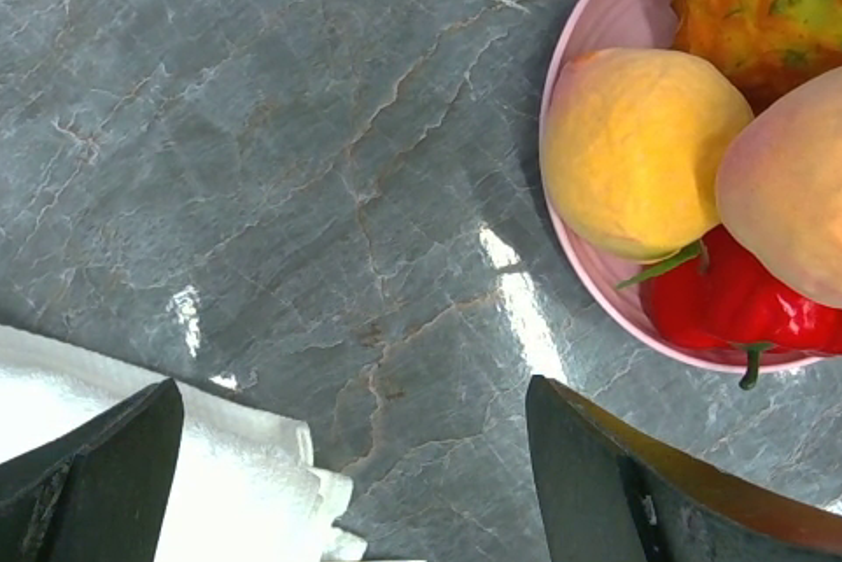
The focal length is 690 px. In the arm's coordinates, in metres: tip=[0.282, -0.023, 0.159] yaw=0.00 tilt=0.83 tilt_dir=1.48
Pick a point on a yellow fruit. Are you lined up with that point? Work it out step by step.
Yellow fruit: pixel (643, 123)
Going straight down, the gripper lands at: (324, 335)
Error right in the image ≈ 0.105 m
Error up in the image ≈ 0.077 m
Image right, in the arm's axes = (cos(yaw), sin(yaw)) = (cos(0.00), sin(0.00)) = (1.000, 0.000)
Image up, in the arm's axes = (-sin(yaw), cos(yaw)) = (0.000, 1.000)
Move = error right × image right + error up × image up = 0.105 × (1.000, 0.000) + 0.077 × (0.000, 1.000) = (0.105, 0.077) m
New position = tip + move = (0.282, -0.023) + (0.105, 0.077) = (0.387, 0.054) m
Distance to move = √(0.105² + 0.077²) = 0.130 m
Lined up (within 0.02 m)? 0.130 ≥ 0.02, so no
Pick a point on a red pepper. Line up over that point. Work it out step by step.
Red pepper: pixel (718, 300)
Going straight down, the gripper lands at: (324, 335)
Error right in the image ≈ 0.150 m
Error up in the image ≈ 0.016 m
Image right, in the arm's axes = (cos(yaw), sin(yaw)) = (cos(0.00), sin(0.00)) = (1.000, 0.000)
Image up, in the arm's axes = (-sin(yaw), cos(yaw)) = (0.000, 1.000)
Move = error right × image right + error up × image up = 0.150 × (1.000, 0.000) + 0.016 × (0.000, 1.000) = (0.150, 0.016) m
New position = tip + move = (0.282, -0.023) + (0.150, 0.016) = (0.432, -0.007) m
Distance to move = √(0.150² + 0.016²) = 0.151 m
Lined up before moving (within 0.02 m)? 0.151 ≥ 0.02, so no
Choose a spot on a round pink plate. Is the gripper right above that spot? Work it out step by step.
Round pink plate: pixel (624, 11)
Going straight down, the gripper lands at: (324, 335)
Error right in the image ≈ 0.127 m
Error up in the image ≈ 0.137 m
Image right, in the arm's axes = (cos(yaw), sin(yaw)) = (cos(0.00), sin(0.00)) = (1.000, 0.000)
Image up, in the arm's axes = (-sin(yaw), cos(yaw)) = (0.000, 1.000)
Move = error right × image right + error up × image up = 0.127 × (1.000, 0.000) + 0.137 × (0.000, 1.000) = (0.127, 0.137) m
New position = tip + move = (0.282, -0.023) + (0.127, 0.137) = (0.409, 0.114) m
Distance to move = √(0.127² + 0.137²) = 0.187 m
Lined up (within 0.02 m)? 0.187 ≥ 0.02, so no
